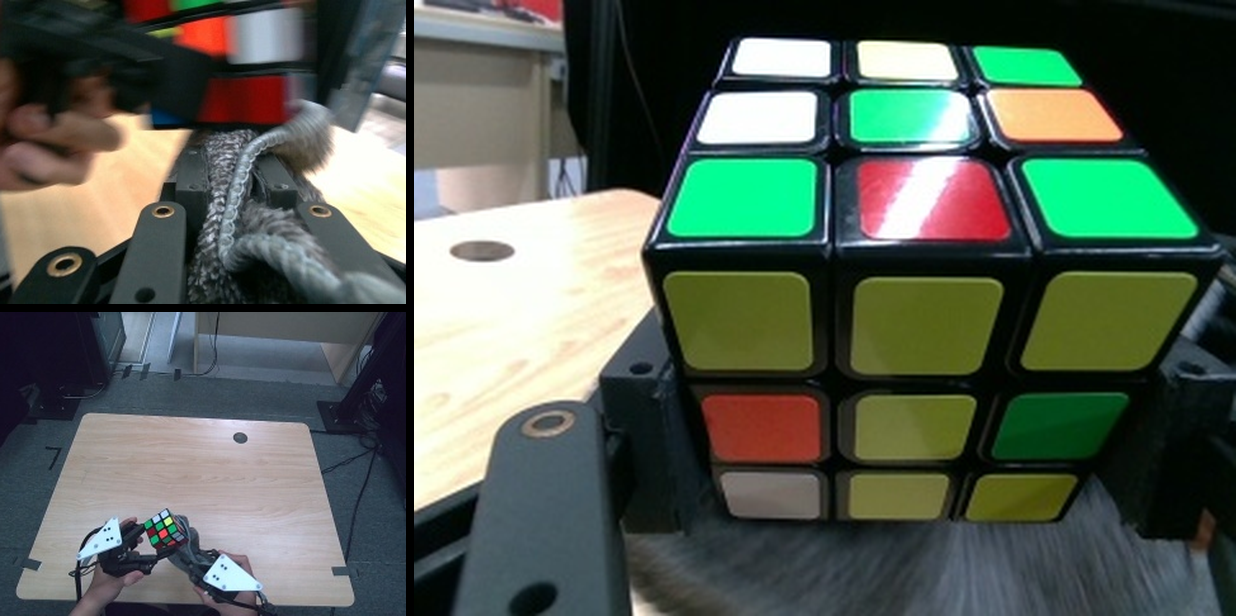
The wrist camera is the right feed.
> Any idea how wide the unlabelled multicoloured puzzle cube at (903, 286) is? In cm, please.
It's about 6.5 cm across.
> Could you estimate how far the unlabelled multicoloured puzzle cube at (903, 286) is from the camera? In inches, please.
2.6 in.
